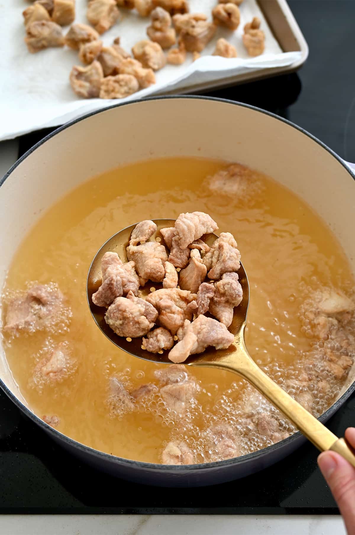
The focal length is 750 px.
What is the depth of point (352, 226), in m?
0.612
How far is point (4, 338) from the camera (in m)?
0.593
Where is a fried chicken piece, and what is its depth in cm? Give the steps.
Position in the image: (200, 337)
Opposite edges: (169, 353), (226, 328)
Apparent size = √((226 − 169)² + (353 − 328)²) = 62 px
Physical size ≈ 4.3 cm
Distance from the camera = focal length × physical size ÷ apparent size = 750 × 4.3 ÷ 62 = 52.0 cm
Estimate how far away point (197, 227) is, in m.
0.562
